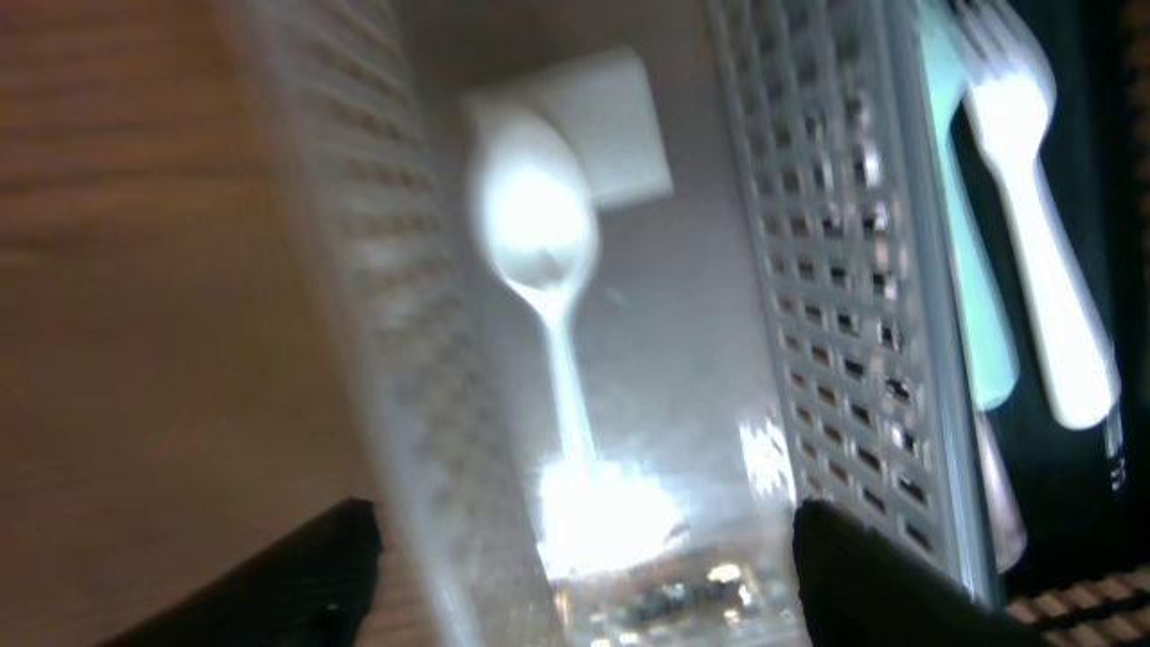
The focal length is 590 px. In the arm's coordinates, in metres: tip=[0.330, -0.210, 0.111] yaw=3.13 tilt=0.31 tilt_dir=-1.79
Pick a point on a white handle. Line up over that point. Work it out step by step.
White handle: pixel (1080, 376)
Going straight down, the gripper lands at: (555, 364)
Gap right in the image ≈ 0.198 m
Gap up in the image ≈ -0.004 m
Image right, in the arm's axes = (cos(yaw), sin(yaw)) = (cos(3.13), sin(3.13)) = (-1.000, 0.012)
Image up, in the arm's axes = (-sin(yaw), cos(yaw)) = (-0.012, -1.000)
Move = gap right * image right + gap up * image up = 0.198 * (-1.000, 0.012) + (-0.004) * (-0.012, -1.000) = (-0.198, 0.006) m
Goal = tip + move = (0.330, -0.210) + (-0.198, 0.006) = (0.132, -0.204) m
Distance to move = sqrt((-0.198)^2 + 0.006^2) = 0.198 m
Lined up already (within 0.02 m)? 0.198 >= 0.02, so no
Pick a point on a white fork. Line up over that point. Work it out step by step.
White fork: pixel (1012, 78)
Going straight down, the gripper lands at: (555, 364)
Gap right in the image ≈ 0.153 m
Gap up in the image ≈ 0.101 m
Image right, in the arm's axes = (cos(yaw), sin(yaw)) = (cos(3.13), sin(3.13)) = (-1.000, 0.012)
Image up, in the arm's axes = (-sin(yaw), cos(yaw)) = (-0.012, -1.000)
Move = gap right * image right + gap up * image up = 0.153 * (-1.000, 0.012) + 0.101 * (-0.012, -1.000) = (-0.154, -0.099) m
Goal = tip + move = (0.330, -0.210) + (-0.154, -0.099) = (0.176, -0.309) m
Distance to move = sqrt((-0.154)^2 + (-0.099)^2) = 0.183 m
Lined up already (within 0.02 m)? 0.183 >= 0.02, so no
